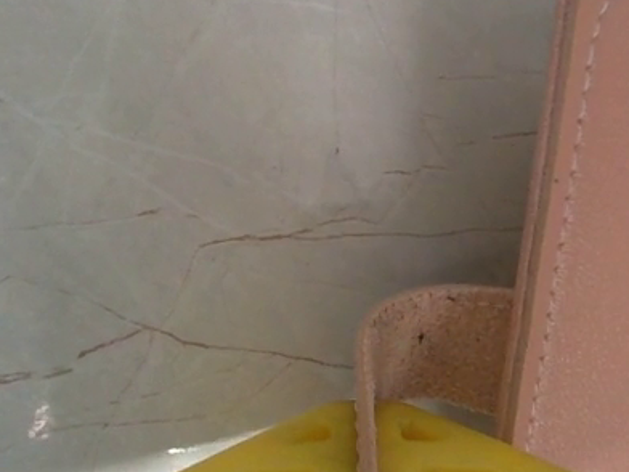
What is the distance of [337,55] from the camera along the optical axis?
0.09 meters

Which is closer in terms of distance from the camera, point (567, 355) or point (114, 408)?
point (567, 355)

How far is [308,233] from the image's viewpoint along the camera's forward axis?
9.4 centimetres

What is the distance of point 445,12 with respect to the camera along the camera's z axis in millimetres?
87

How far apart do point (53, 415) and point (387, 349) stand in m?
0.05

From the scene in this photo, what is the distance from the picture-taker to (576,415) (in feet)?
0.27

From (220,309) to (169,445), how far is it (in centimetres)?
2.4

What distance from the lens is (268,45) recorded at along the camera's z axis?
8.5 centimetres

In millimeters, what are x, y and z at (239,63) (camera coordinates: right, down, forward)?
(-10, -23, 85)

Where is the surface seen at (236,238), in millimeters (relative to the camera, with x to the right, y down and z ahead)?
(-11, 0, 92)

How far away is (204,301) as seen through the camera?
0.310 feet

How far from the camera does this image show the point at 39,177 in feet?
0.28

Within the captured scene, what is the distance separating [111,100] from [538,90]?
62mm

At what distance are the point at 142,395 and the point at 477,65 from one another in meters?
0.07

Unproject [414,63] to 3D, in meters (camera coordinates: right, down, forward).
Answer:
(0.014, -0.025, 0.089)

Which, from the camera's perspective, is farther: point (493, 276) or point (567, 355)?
point (493, 276)

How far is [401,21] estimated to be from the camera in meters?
0.09

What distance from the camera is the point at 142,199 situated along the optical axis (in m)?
0.09
